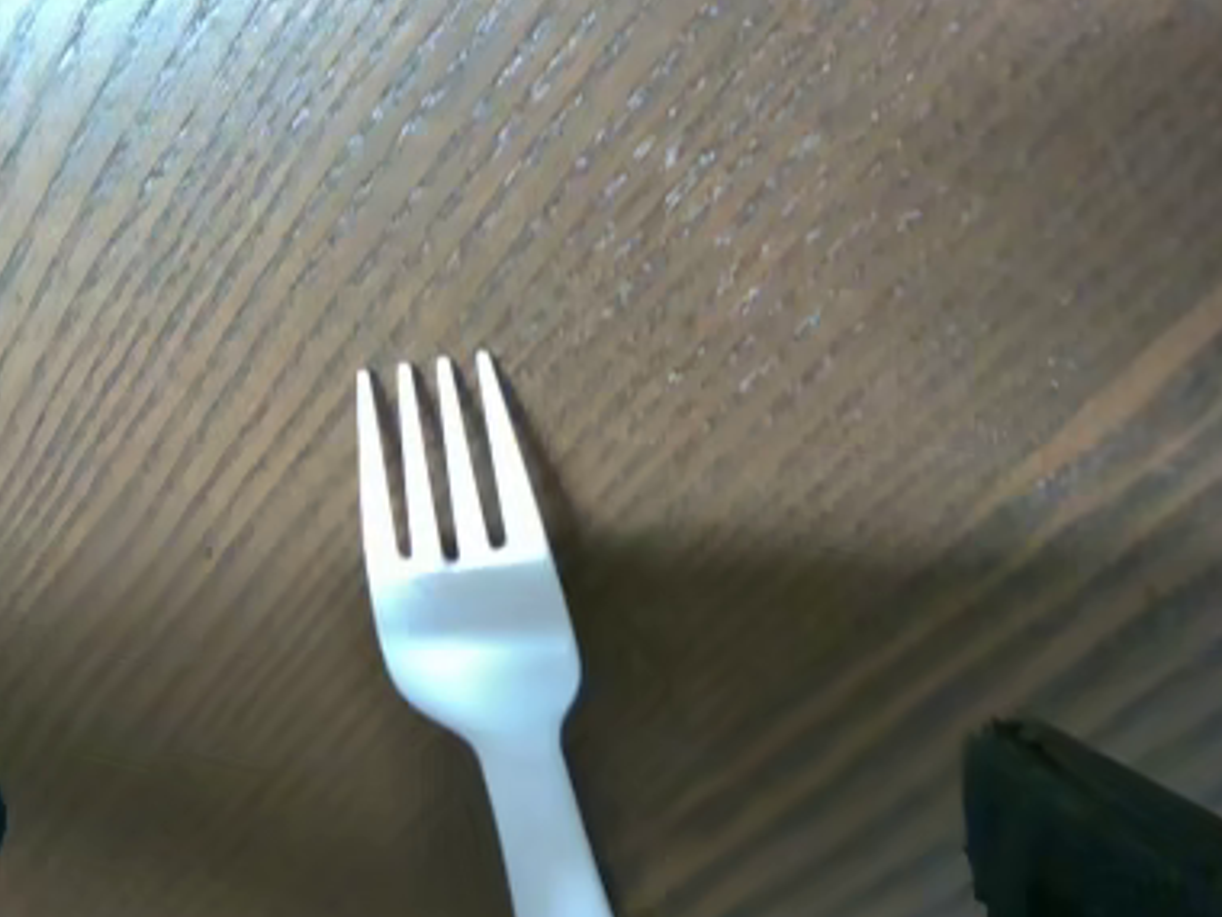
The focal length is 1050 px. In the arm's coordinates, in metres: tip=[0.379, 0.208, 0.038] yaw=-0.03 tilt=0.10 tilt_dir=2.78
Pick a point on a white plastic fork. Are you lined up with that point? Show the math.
White plastic fork: at (471, 609)
Where the gripper would land: (493, 538)
Gap right in the picture ≈ -0.002 m
Gap up in the picture ≈ -0.009 m
Picture right, in the arm's axes = (cos(yaw), sin(yaw)) = (cos(-0.03), sin(-0.03)) = (1.000, -0.030)
Picture up, in the arm's axes = (-sin(yaw), cos(yaw)) = (0.030, 1.000)
Move = gap right × picture right + gap up × picture up = -0.002 × (1.000, -0.030) + (-0.009) × (0.030, 1.000) = (-0.002, -0.009) m
Goal = tip + move = (0.379, 0.208) + (-0.002, -0.009) = (0.377, 0.199) m
Distance to move = √((-0.002)² + (-0.009)²) = 0.009 m
Lined up (within 0.02 m)? 0.009 < 0.02, so yes
